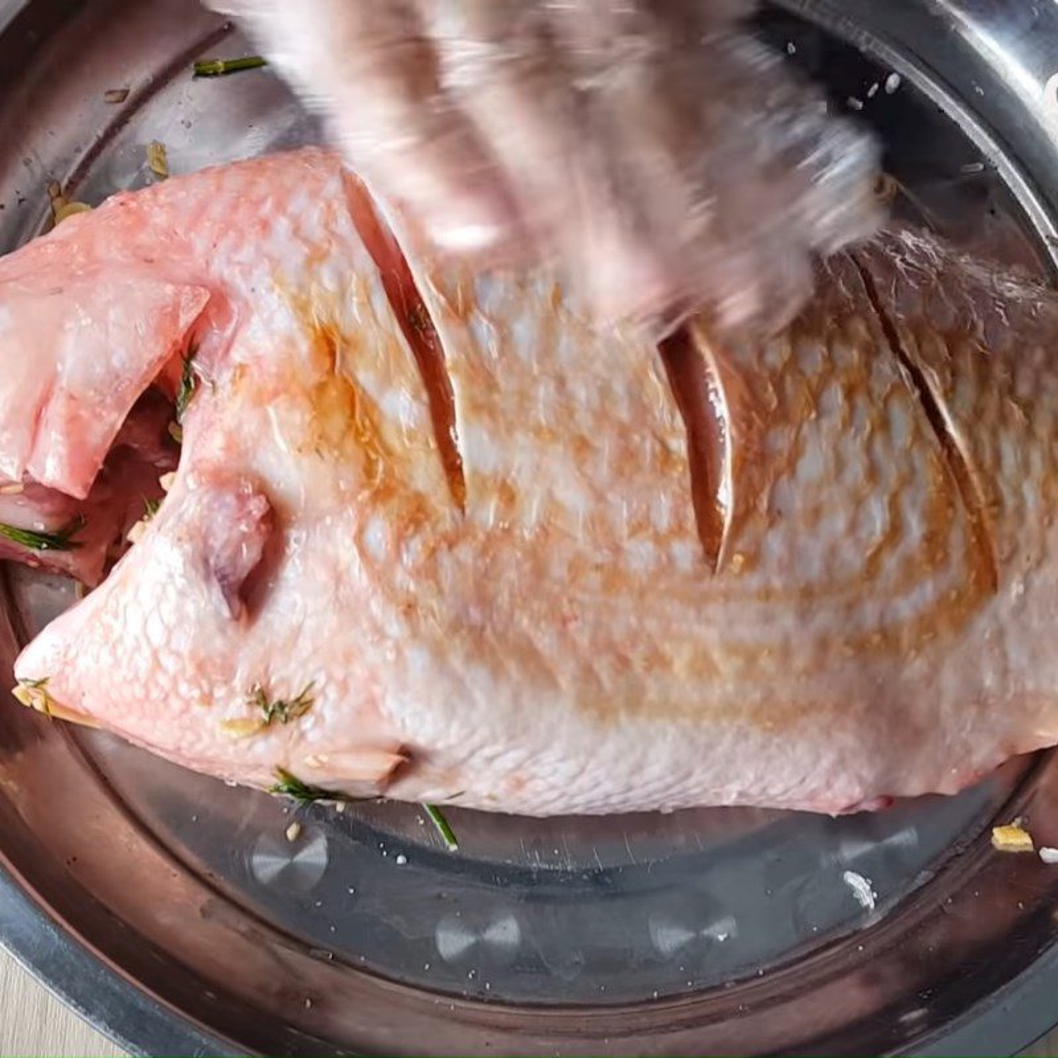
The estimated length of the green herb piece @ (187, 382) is 2.2 centimetres.
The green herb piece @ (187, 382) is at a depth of 46.5 centimetres.
